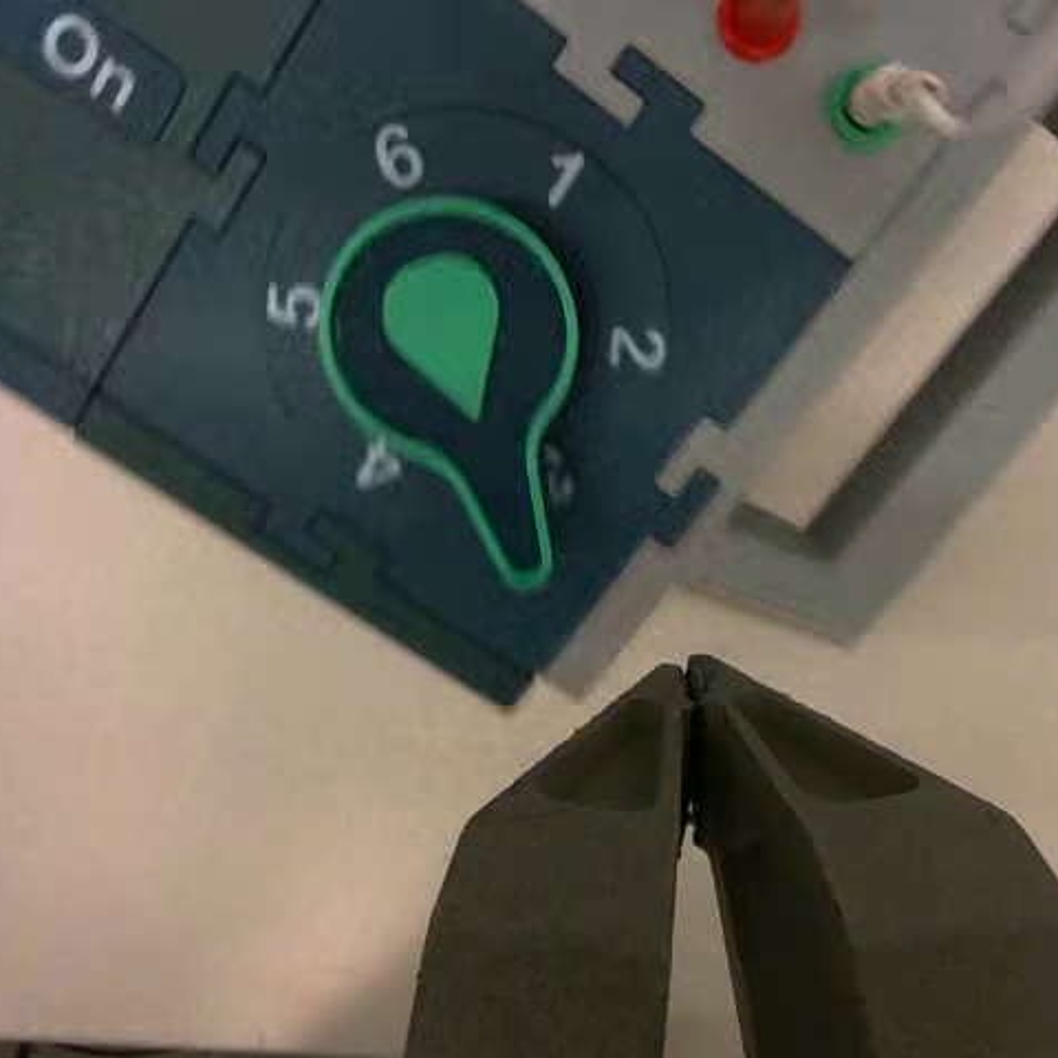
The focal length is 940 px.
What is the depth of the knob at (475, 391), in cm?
14.7
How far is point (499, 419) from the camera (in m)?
0.15
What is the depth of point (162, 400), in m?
0.17
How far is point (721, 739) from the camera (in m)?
0.11
